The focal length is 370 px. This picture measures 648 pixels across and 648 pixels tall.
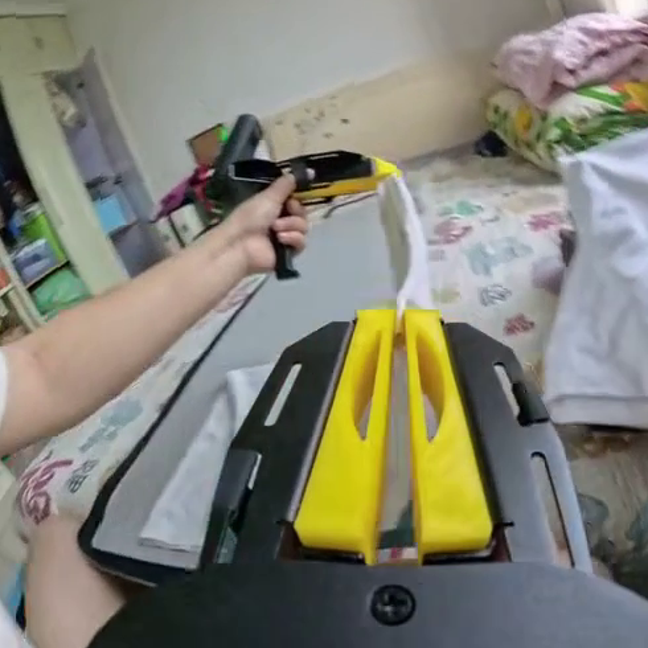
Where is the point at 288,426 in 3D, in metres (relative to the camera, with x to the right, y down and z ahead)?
(-0.008, 0.023, 0.083)

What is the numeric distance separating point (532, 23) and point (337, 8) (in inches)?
64.33

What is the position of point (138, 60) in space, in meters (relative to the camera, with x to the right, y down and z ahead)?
(-1.968, -2.552, 3.002)

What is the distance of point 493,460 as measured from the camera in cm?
6.6

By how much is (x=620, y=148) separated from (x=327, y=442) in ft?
1.566

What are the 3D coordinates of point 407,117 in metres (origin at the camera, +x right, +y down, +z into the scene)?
(0.658, -1.773, 2.856)

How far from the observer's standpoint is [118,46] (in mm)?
2957

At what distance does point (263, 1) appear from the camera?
2564 mm

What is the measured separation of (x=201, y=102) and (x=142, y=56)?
0.883 meters

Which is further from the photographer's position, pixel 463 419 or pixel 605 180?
pixel 605 180

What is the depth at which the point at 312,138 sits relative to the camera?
3127 millimetres

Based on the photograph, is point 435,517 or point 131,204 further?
point 131,204

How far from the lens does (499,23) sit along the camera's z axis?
2249 mm

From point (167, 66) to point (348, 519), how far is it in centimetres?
416.1

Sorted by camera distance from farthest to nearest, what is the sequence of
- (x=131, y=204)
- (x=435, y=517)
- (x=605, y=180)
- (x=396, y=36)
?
(x=131, y=204)
(x=396, y=36)
(x=605, y=180)
(x=435, y=517)

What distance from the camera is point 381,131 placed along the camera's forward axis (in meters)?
2.963

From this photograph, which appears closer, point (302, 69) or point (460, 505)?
point (460, 505)

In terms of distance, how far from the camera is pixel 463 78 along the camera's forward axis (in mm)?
2579

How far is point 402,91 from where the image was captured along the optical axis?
2760 mm

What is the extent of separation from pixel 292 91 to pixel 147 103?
5.043 ft

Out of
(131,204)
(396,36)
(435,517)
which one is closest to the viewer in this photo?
(435,517)

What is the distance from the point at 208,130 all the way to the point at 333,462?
12.591 feet

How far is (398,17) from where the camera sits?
2.443m
